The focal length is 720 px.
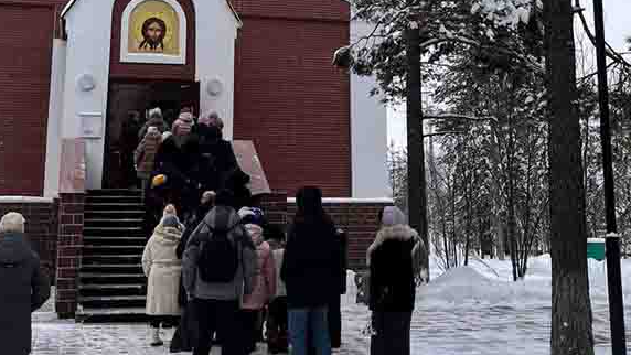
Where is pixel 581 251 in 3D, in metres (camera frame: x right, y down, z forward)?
(2.49, 0.69, 6.84)

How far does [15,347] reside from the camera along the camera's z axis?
482 cm

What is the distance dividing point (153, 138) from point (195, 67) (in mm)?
3771

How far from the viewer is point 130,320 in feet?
33.7

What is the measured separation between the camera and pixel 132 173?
14694 mm

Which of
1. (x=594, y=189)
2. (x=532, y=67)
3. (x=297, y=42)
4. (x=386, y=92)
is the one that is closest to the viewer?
(x=532, y=67)

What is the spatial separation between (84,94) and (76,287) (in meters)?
5.05

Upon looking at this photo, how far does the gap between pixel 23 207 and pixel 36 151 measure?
1.28 meters

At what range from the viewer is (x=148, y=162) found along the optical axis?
1178 cm

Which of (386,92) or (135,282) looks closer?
(135,282)

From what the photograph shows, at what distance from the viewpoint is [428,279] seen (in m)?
15.6

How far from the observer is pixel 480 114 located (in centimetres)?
2143

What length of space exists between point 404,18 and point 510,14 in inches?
100

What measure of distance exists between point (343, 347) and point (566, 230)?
3.21 meters

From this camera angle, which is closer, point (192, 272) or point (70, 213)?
point (192, 272)

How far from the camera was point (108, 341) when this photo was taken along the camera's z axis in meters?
8.78

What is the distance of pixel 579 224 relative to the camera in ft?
22.4

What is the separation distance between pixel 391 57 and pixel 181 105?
5442 millimetres

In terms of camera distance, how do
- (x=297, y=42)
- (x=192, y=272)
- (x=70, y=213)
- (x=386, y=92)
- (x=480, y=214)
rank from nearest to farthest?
(x=192, y=272) < (x=70, y=213) < (x=386, y=92) < (x=297, y=42) < (x=480, y=214)

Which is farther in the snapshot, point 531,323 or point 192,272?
point 531,323

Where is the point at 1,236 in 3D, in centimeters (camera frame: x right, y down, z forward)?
(-216, 40, 498)

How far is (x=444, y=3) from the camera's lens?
33.0 ft

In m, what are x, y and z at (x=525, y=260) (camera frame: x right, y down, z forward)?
(5.09, 2.01, 17.69)
